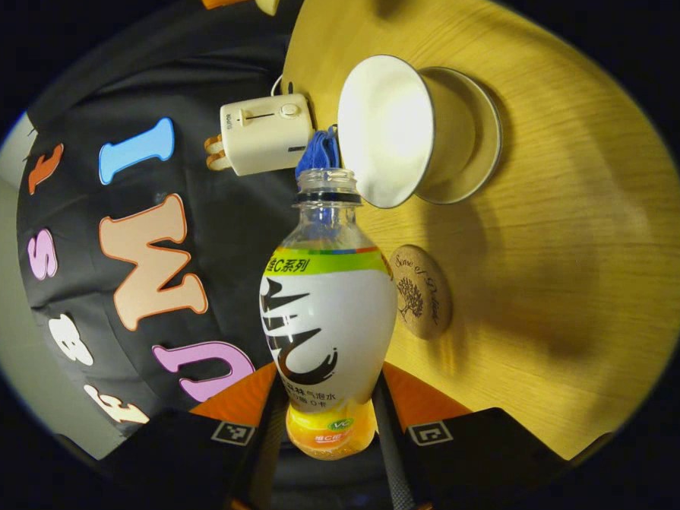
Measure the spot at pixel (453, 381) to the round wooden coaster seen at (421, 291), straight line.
Around 4.0 inches.
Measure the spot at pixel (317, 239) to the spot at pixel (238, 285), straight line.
Around 22.7 inches.
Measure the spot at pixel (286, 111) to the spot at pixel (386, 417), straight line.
Around 16.8 inches.
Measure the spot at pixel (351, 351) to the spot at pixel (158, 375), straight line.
Around 32.7 inches.
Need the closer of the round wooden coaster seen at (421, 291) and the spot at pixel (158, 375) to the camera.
the round wooden coaster seen at (421, 291)
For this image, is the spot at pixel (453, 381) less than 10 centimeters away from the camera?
No
